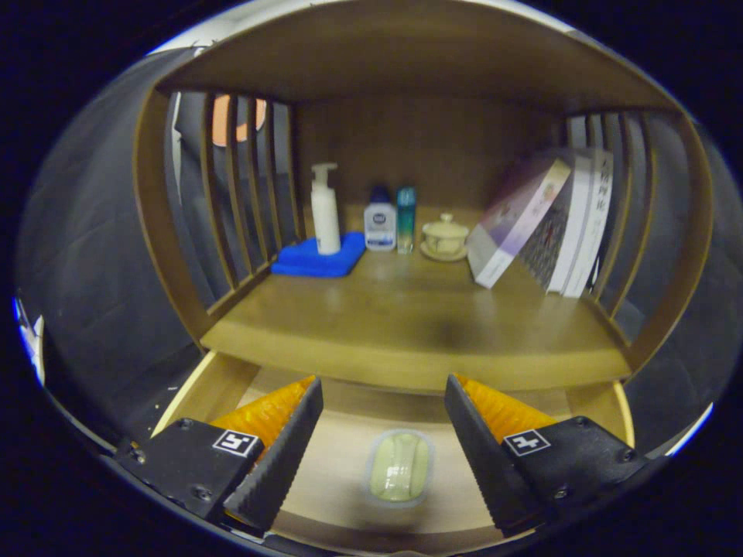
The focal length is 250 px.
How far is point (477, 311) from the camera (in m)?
0.299
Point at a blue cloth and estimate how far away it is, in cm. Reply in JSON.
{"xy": [300, 260], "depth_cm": 39.5}
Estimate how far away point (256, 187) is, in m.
0.332
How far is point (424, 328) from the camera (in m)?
0.275
